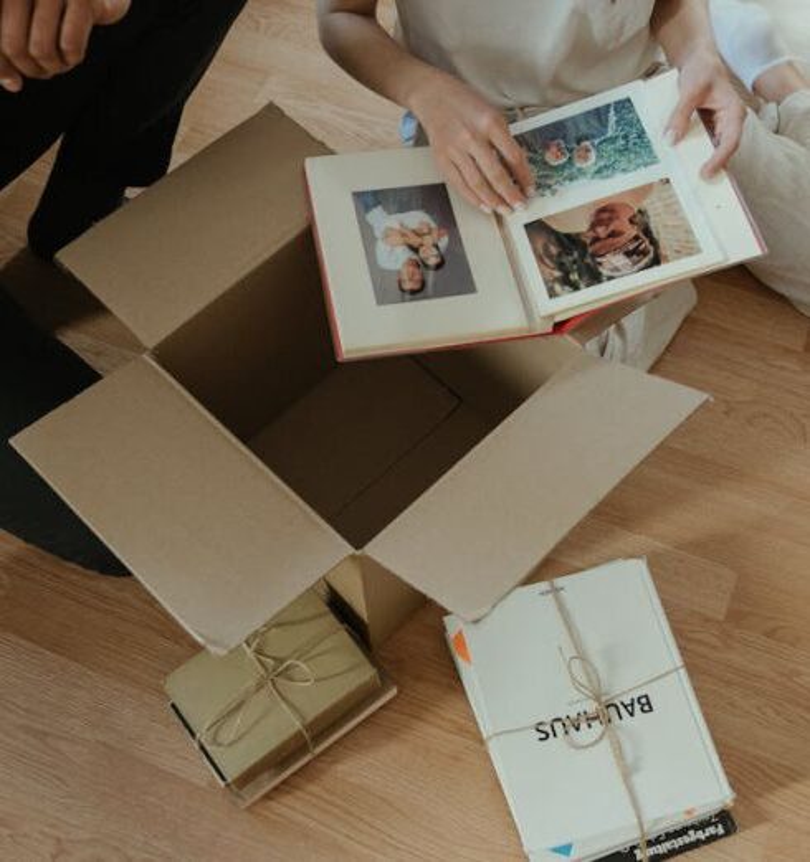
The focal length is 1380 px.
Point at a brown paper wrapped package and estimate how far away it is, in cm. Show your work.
Position in the image: (273, 692)
Edge pixels: (197, 738), (354, 643)
Apparent size = √((354 - 197)² + (738 - 643)²) = 184 px
Actual size ≈ 19.3 cm
Depth = focal length · actual size / apparent size = 1380 · 19.3 / 184 = 144.8 cm
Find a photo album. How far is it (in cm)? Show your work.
Position in the image: (534, 250)
Edge pixels: (323, 273), (729, 180)
Apparent size = √((729 - 323)² + (273 - 180)²) = 417 px
Actual size ≈ 39.8 cm
Depth = focal length · actual size / apparent size = 1380 · 39.8 / 417 = 131.7 cm
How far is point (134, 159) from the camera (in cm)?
169.2
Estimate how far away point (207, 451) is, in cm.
119.0
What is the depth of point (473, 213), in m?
1.348
